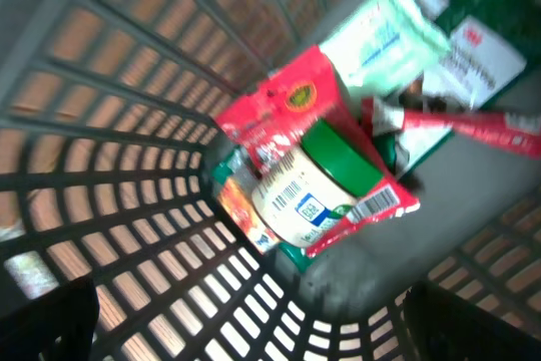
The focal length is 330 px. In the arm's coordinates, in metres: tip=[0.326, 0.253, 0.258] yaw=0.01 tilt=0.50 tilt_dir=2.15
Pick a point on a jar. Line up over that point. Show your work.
Jar: at (305, 195)
Spot straight below the gripper: (303, 221)
Offset right in the picture ≈ 0.001 m
Offset up in the picture ≈ 0.020 m
Picture right, in the arm's axes = (cos(yaw), sin(yaw)) = (cos(0.01), sin(0.01)) = (1.000, 0.010)
Picture up, in the arm's axes = (-sin(yaw), cos(yaw)) = (-0.010, 1.000)
Move = offset right × picture right + offset up × picture up = 0.001 × (1.000, 0.010) + 0.020 × (-0.010, 1.000) = (0.001, 0.020) m
Goal = tip + move = (0.326, 0.253) + (0.001, 0.020) = (0.327, 0.273) m
Length of the move = √(0.001² + 0.020²) = 0.02002 m
Lined up before the move (within 0.02 m)? 0.02002 ≥ 0.02, so no
